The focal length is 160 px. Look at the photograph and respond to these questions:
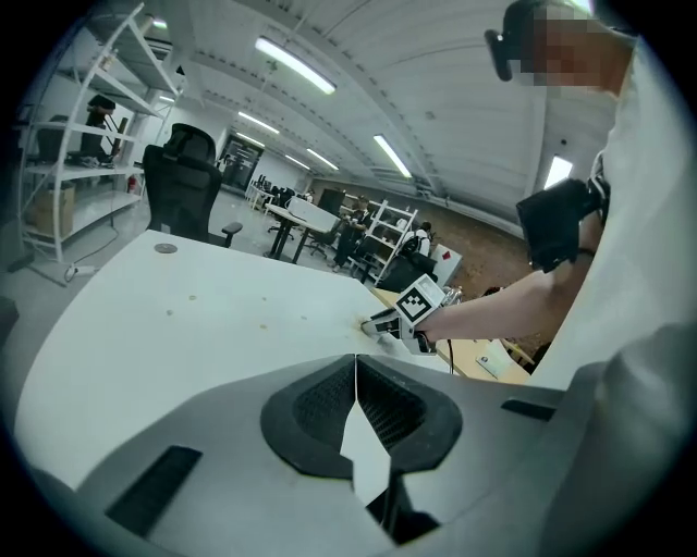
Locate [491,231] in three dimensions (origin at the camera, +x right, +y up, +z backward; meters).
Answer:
(3.013, 0.953, -2.859)

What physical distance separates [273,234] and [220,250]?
3652 millimetres

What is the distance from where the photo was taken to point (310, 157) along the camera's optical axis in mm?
4718

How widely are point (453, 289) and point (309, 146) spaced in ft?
18.389

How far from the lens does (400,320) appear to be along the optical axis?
328mm

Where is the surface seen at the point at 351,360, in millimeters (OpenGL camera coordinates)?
(0, -55, -99)

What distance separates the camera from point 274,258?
2.266m

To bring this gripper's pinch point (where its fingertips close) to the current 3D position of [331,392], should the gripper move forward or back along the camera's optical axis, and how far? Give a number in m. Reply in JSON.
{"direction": "back", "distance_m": 0.032}

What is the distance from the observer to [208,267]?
0.307 meters

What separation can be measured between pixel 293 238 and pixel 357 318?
13.200 ft

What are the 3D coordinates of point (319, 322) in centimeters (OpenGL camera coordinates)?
(-7.2, -10.6, -35.6)

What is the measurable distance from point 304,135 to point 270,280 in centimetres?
547.6

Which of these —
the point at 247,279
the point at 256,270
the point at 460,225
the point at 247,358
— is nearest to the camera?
the point at 247,358

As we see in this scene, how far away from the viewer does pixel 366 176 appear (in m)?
4.723

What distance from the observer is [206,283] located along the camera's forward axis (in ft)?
0.865

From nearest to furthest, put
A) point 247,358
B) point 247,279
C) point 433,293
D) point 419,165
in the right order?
point 247,358, point 433,293, point 247,279, point 419,165

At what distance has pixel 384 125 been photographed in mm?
2305

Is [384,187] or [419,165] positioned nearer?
[419,165]

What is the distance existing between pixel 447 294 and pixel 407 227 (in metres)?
2.726

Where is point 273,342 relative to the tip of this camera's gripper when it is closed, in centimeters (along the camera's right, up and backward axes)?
(-13.6, -5.7, -13.5)

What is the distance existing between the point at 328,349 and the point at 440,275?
3.164m

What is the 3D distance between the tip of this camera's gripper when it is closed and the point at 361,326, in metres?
0.317

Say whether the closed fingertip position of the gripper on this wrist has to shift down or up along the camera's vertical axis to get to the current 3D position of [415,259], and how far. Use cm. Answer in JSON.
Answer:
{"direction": "up", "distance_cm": 22.8}

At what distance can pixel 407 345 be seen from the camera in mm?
338

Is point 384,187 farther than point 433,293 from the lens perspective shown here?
Yes

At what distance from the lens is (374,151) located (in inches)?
135.66

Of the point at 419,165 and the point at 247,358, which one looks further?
the point at 419,165
